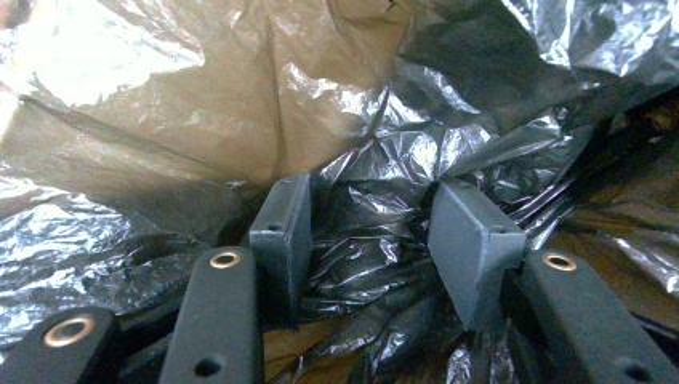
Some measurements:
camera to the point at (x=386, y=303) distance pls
Estimated at 10.7 cm.
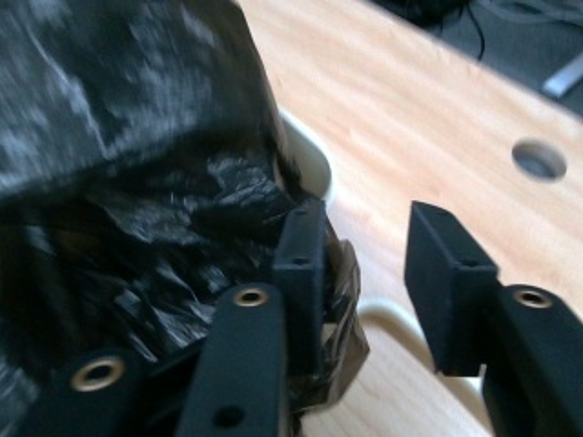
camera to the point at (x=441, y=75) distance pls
Estimated at 41.0 cm.
